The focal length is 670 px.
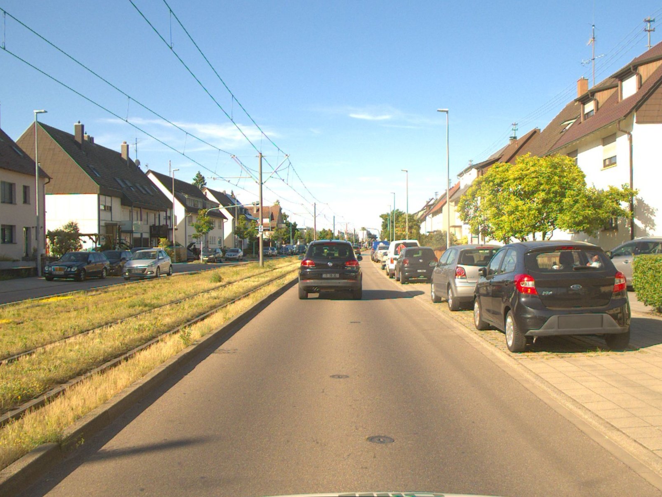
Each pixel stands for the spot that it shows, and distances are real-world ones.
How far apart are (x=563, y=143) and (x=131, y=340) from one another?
96.0 ft

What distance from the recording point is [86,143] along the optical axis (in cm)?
7262

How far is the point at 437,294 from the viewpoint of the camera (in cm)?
1755

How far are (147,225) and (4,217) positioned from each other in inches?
1209

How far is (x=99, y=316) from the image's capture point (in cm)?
1392

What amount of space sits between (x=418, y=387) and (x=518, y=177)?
22.1m

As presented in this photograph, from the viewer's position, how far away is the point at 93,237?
62.1m

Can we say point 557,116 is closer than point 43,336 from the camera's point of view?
No

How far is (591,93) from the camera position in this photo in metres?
33.8

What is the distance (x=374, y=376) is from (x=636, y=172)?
75.4 ft

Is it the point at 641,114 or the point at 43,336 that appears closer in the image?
the point at 43,336

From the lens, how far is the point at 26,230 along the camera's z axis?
48.9m

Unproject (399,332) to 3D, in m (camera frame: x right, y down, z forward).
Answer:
(1.20, 1.40, 11.63)

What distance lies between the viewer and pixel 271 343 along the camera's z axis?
10.6 m

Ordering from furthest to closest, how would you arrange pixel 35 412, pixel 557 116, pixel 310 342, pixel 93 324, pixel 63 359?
pixel 557 116 → pixel 93 324 → pixel 310 342 → pixel 63 359 → pixel 35 412

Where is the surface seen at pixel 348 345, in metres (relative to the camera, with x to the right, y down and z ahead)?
(0.27, 1.43, 10.30)

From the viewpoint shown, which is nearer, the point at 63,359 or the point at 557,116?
the point at 63,359

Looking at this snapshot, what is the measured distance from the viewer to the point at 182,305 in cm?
1646

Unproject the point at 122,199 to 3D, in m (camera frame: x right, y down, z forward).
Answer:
(-21.03, -4.76, 68.30)

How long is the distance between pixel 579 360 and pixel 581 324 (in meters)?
0.63

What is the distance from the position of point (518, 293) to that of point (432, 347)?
1.56m

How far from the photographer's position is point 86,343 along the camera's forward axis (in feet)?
32.4

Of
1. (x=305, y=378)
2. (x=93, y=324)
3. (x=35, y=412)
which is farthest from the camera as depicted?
(x=93, y=324)
